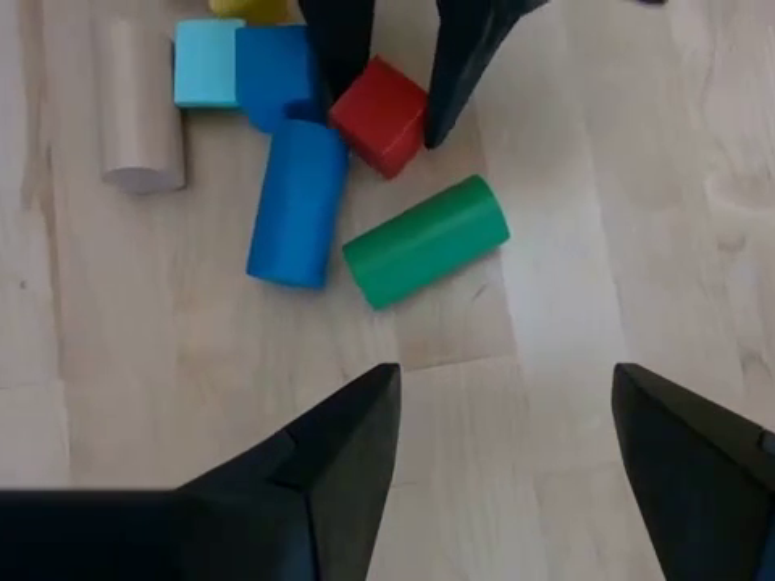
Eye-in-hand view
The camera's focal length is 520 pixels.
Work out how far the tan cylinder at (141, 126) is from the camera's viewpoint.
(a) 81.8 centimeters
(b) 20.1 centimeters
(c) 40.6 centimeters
(b)
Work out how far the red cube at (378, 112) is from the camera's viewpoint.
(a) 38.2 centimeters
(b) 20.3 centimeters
(b)
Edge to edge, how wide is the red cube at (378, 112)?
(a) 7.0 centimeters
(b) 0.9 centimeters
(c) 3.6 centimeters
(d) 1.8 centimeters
(c)
